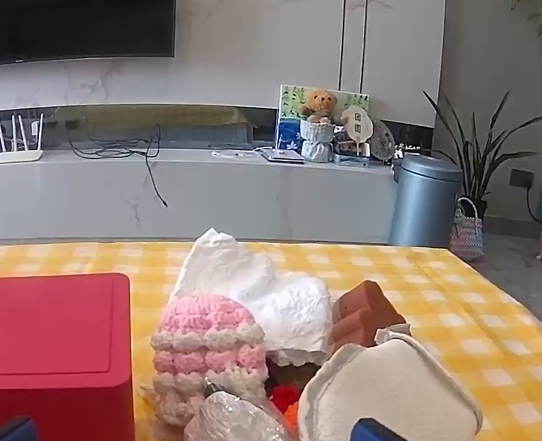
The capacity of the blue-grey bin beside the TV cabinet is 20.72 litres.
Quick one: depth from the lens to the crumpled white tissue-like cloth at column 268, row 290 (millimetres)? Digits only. 377
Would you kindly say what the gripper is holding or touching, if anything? The gripper does not appear to be holding anything.
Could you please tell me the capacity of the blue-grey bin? The blue-grey bin has a capacity of 20.72 litres.
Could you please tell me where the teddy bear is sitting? In a small white basket
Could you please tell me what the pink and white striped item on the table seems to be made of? Crocheted yarn
